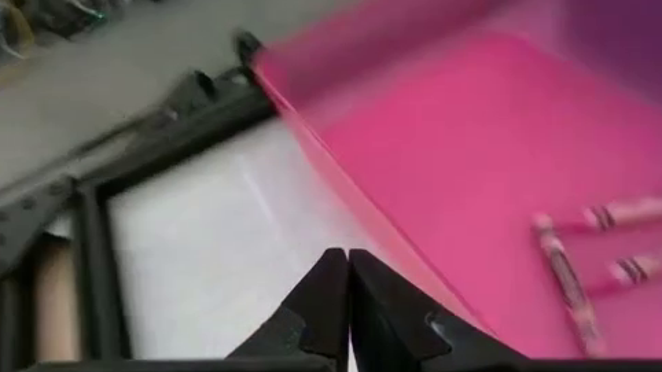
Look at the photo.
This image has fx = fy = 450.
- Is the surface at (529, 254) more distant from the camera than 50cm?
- Nope
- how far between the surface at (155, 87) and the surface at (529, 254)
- Around 191.0cm
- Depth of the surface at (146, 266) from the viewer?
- Around 26.0cm
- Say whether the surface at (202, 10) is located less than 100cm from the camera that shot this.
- Nope
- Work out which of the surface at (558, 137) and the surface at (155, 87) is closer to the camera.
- The surface at (558, 137)
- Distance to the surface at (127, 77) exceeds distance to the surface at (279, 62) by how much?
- Around 167.8cm
